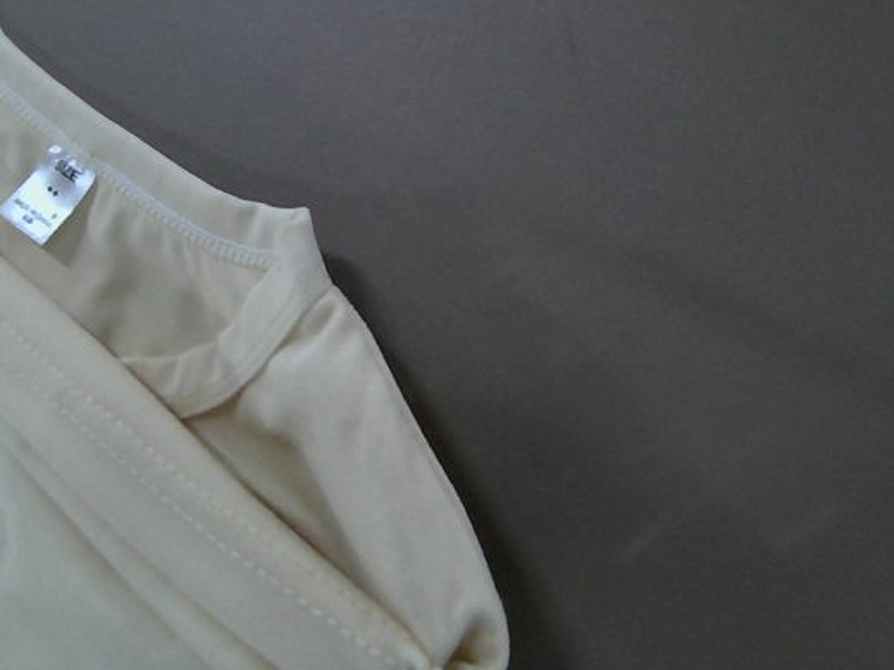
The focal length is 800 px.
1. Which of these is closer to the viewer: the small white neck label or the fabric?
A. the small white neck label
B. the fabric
B. the fabric
